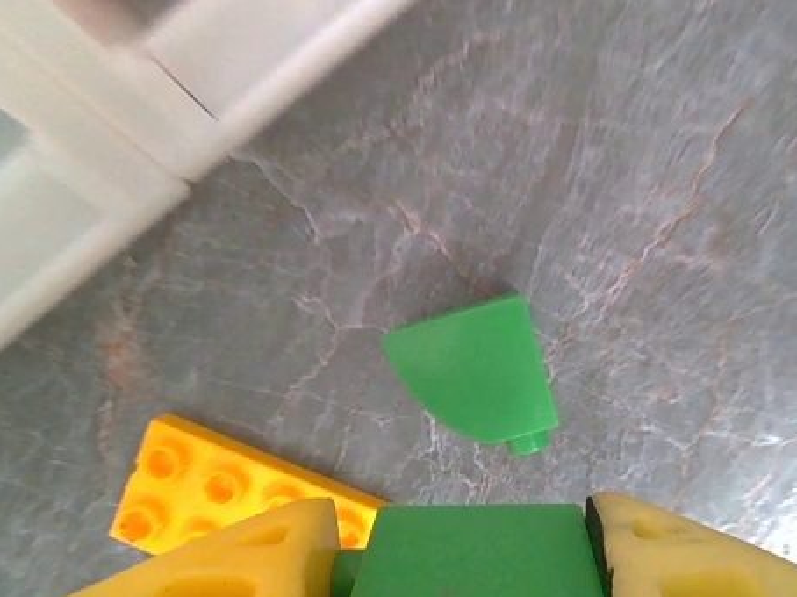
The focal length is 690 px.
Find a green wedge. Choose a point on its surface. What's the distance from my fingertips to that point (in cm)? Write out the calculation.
Where the fingertips would meet: at (474, 534), depth ≈ 9.4 cm
Green wedge: at (471, 366), depth ≈ 14.4 cm
Ahead = object depth - fingertip depth = 14.4 - 9.4 = 5.0 cm
Right of the fingertips ≈ 0.0 cm
Down from the fingertips ≈ -1.7 cm
Distance = √(ahead² + right² + down²) = √(5.0² + 0.0² + (-1.7)²) = 5.3 cm
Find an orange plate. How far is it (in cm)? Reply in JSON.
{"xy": [211, 480], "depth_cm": 16.9}
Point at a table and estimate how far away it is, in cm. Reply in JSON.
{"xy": [755, 208], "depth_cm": 17.2}
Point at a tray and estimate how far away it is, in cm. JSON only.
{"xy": [281, 6], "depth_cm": 13.7}
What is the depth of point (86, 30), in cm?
12.2
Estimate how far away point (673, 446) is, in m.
0.173
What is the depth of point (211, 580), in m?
0.069
